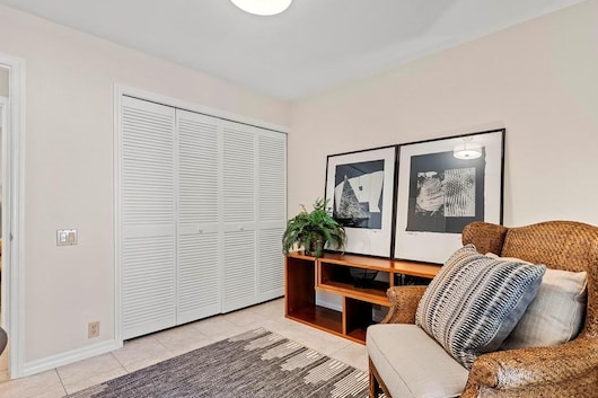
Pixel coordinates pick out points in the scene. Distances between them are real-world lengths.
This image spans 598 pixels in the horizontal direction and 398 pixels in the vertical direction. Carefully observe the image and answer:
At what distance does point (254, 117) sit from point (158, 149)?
1117 mm

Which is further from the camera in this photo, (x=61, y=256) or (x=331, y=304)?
(x=331, y=304)

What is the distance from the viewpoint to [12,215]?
7.11ft

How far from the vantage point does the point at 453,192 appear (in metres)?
2.38

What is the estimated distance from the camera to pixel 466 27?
7.31 ft

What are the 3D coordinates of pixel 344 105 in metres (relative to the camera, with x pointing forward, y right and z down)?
(3.27, 0.49, -0.97)

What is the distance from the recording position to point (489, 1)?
1.95 meters

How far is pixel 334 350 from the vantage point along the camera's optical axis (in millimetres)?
2375

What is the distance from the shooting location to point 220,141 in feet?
10.7

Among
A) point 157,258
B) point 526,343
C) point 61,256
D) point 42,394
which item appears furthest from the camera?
point 157,258

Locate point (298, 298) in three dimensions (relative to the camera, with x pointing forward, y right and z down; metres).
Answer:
(3.25, 0.00, 1.05)

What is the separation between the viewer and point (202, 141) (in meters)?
3.13

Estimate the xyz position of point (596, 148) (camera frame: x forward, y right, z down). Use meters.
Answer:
(1.82, 1.83, -0.31)

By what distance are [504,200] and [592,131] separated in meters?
0.63

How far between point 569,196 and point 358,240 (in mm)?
1640

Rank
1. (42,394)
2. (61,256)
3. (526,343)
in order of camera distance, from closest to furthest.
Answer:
(526,343) → (42,394) → (61,256)

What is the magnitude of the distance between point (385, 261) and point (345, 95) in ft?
5.74

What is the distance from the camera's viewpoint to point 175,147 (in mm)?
2947

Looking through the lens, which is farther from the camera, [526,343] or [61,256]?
[61,256]

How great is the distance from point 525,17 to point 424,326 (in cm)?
218

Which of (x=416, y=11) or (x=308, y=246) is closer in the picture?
(x=416, y=11)

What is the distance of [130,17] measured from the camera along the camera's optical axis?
2.26 m

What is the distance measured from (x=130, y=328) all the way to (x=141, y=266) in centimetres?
51
